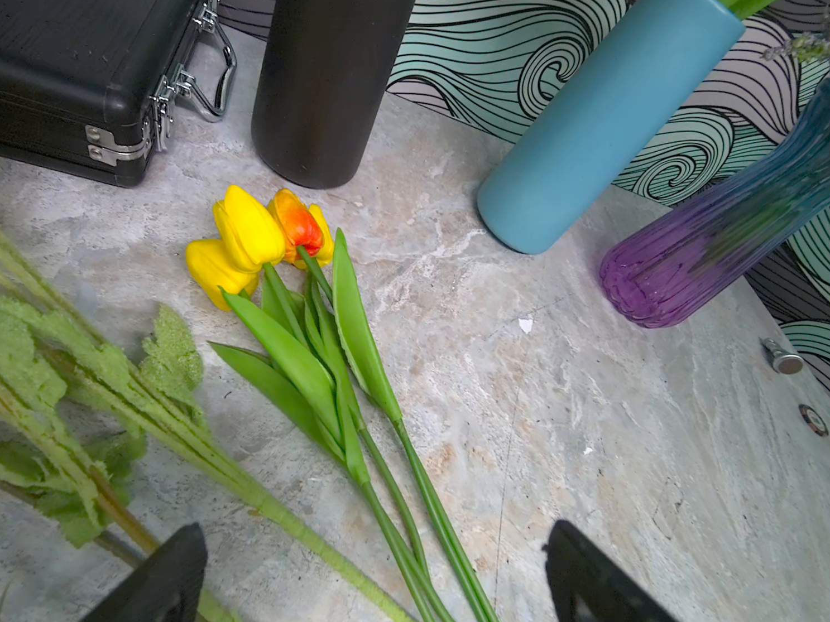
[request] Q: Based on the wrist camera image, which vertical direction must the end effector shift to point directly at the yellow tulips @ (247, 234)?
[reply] up
